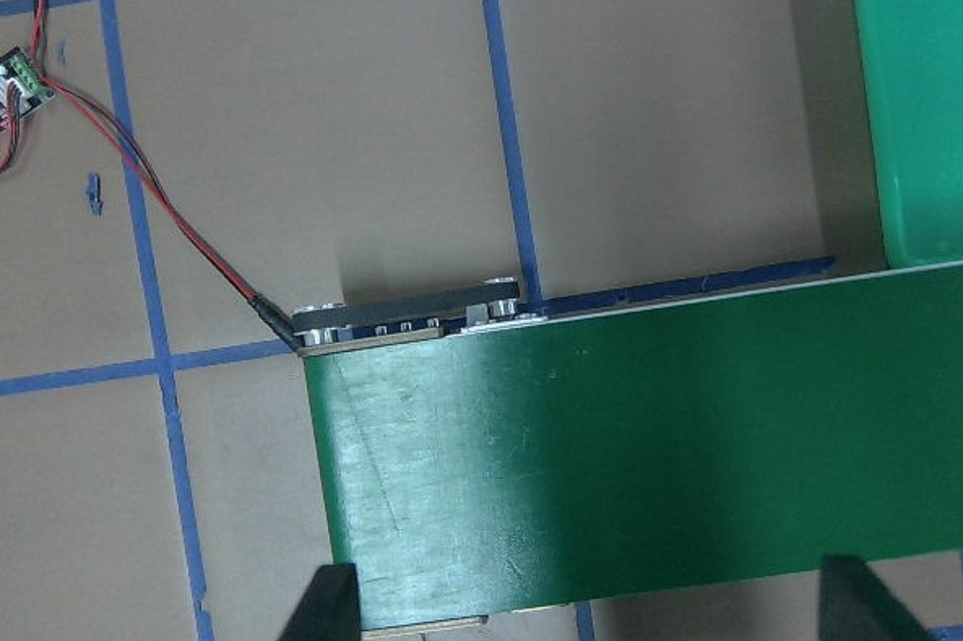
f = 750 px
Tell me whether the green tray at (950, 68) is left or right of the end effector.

right

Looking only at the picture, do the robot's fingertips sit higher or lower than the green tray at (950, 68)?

lower

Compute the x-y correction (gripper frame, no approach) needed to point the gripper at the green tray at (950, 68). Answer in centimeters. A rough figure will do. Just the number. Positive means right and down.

(25, -17)

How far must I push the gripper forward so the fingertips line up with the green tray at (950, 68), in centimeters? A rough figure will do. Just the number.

32

